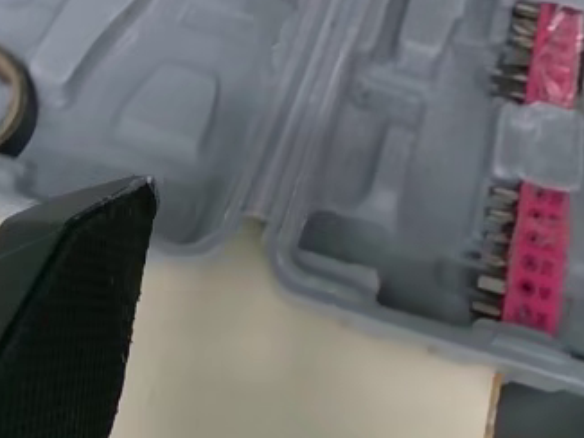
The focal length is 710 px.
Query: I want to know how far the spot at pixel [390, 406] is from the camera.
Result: 19.7 cm
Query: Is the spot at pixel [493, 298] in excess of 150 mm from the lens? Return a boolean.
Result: true
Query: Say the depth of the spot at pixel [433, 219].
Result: 21.7 cm
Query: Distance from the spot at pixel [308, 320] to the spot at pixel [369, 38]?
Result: 9.7 cm
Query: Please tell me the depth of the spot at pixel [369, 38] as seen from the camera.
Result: 23.5 cm
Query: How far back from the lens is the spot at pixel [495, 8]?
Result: 25.2 cm
